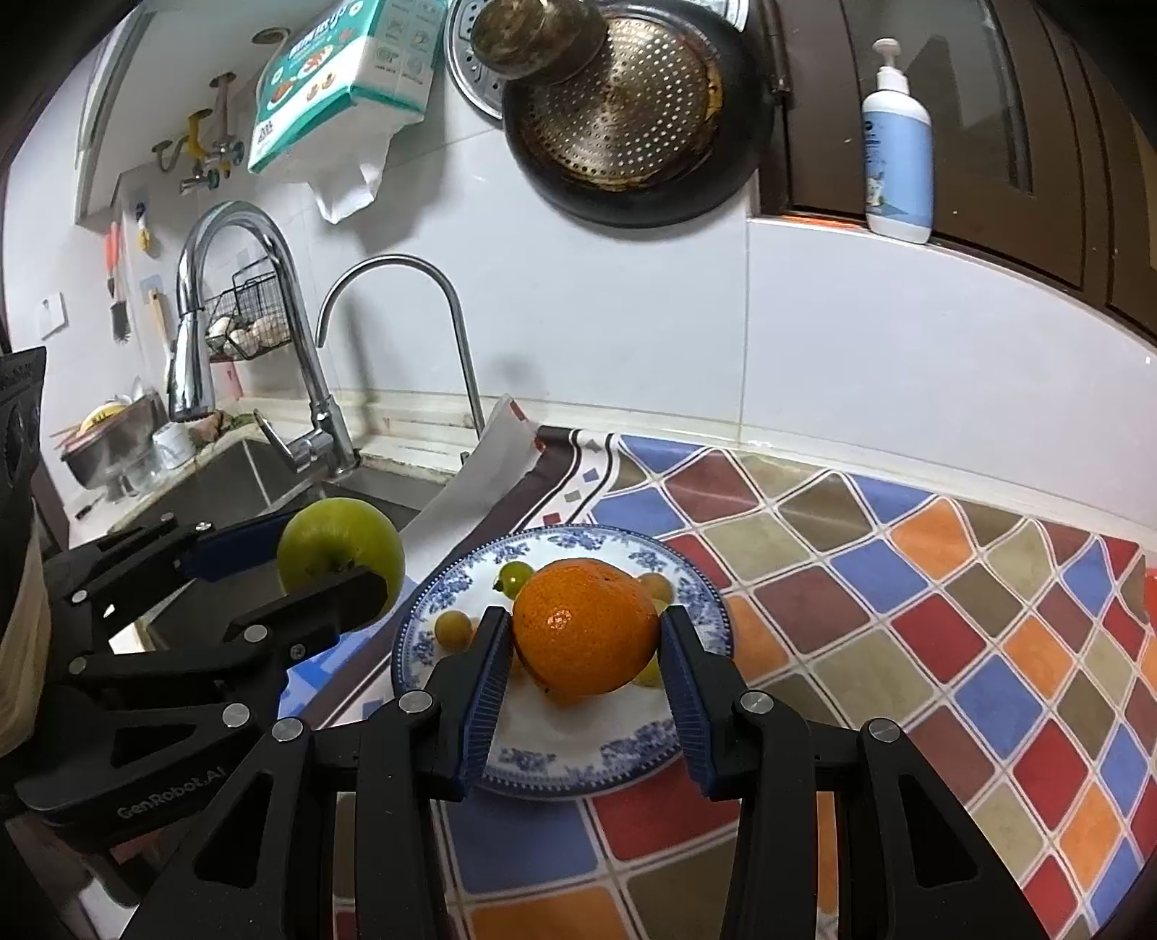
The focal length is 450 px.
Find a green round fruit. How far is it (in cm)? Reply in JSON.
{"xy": [504, 582], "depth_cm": 30.5}
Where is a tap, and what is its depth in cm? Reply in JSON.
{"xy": [327, 445], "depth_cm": 51.5}
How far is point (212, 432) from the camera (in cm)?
70.9
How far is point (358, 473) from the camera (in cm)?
54.2
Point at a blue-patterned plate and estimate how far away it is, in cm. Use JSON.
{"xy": [604, 742], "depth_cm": 21.4}
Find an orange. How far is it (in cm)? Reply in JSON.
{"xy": [584, 618], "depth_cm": 11.0}
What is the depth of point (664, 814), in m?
0.182
